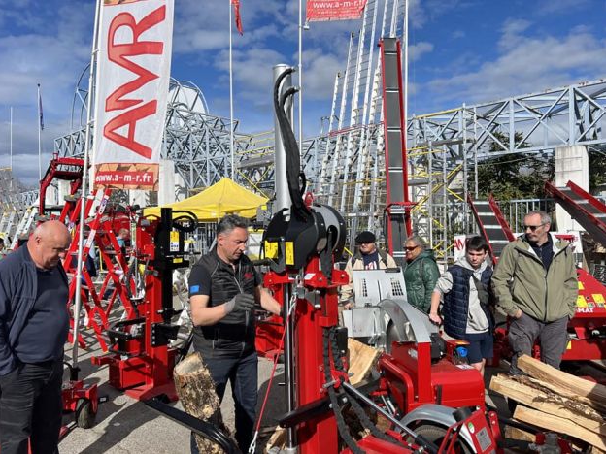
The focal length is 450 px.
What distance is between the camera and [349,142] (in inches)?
491

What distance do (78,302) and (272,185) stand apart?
54.4ft

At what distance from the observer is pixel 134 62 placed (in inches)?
198

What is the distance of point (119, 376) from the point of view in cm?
505

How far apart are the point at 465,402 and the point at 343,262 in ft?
21.1

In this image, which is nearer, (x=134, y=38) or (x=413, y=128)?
(x=134, y=38)

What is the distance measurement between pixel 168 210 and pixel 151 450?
8.19 ft

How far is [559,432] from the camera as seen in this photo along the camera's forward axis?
120 inches

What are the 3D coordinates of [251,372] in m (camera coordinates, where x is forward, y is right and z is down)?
(3.18, -0.37, 1.02)

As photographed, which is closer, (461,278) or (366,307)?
(461,278)

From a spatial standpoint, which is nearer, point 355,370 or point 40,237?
point 40,237

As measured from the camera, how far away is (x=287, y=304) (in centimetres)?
253

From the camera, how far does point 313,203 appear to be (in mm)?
2701

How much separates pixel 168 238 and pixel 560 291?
399 centimetres

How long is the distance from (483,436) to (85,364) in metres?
5.51

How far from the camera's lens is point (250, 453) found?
2462mm

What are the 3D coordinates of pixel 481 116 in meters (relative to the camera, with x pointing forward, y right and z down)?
(17.56, 6.95, -4.29)

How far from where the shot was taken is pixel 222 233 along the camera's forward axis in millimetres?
3021

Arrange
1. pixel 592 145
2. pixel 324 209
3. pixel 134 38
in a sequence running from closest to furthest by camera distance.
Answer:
pixel 324 209 → pixel 134 38 → pixel 592 145

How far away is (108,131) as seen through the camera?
4941mm

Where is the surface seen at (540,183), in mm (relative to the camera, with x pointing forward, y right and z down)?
(18109, 9549, -1736)

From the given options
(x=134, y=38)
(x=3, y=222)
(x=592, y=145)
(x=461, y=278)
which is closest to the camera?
(x=461, y=278)

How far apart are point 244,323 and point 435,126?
18.1m
